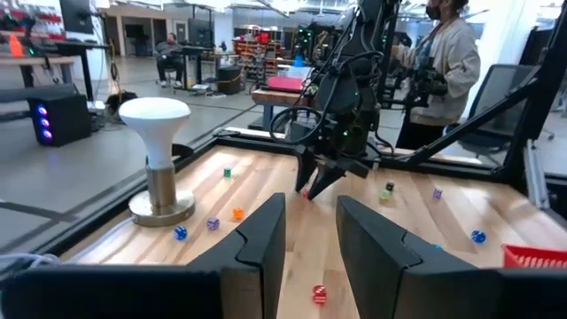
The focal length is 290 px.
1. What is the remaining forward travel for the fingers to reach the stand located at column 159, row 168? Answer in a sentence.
For the fingertips to be even with the stand located at column 159, row 168, the arm must advance 29.6 cm.
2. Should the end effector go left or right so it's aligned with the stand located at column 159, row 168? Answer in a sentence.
The stand located at column 159, row 168 lies to the gripper's left.
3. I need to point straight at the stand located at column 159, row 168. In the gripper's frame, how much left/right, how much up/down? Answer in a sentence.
To line the gripper up with the stand located at column 159, row 168 in its own frame, it should move 19.6 cm to the left and 9.9 cm down.
